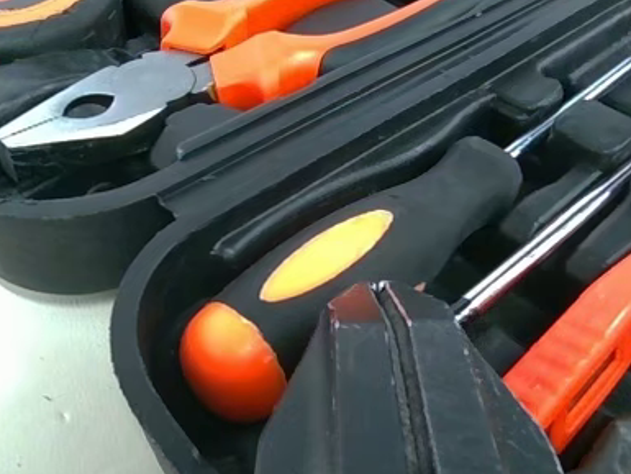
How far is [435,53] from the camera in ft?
0.529

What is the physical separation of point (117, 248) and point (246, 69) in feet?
0.181

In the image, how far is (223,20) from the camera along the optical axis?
0.546 ft

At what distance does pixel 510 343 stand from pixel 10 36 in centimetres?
13.6

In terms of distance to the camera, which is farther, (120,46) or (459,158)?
(120,46)

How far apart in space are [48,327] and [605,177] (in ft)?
0.418

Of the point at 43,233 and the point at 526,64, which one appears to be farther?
the point at 526,64

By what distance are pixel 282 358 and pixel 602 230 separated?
0.253ft

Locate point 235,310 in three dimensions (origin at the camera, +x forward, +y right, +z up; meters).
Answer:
(0.104, -0.013, -0.012)

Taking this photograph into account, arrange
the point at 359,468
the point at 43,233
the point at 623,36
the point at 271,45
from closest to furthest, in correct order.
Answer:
the point at 359,468 < the point at 43,233 < the point at 271,45 < the point at 623,36

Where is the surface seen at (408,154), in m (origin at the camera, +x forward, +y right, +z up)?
(0.144, 0.021, 0.018)

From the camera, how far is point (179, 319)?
0.372ft

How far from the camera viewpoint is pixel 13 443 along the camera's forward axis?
11.7 centimetres

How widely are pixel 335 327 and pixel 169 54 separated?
0.341ft

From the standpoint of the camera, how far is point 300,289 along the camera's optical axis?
10.8 centimetres

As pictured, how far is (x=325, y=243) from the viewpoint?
0.116 m

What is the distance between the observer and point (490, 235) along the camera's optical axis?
0.140 metres

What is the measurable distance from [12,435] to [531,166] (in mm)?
128

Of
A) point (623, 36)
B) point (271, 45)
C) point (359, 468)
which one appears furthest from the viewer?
point (623, 36)

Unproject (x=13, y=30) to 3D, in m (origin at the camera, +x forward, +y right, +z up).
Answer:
(0.160, -0.073, 0.050)

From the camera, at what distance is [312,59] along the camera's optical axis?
0.514ft

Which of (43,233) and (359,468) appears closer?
(359,468)

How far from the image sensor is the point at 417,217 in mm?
124
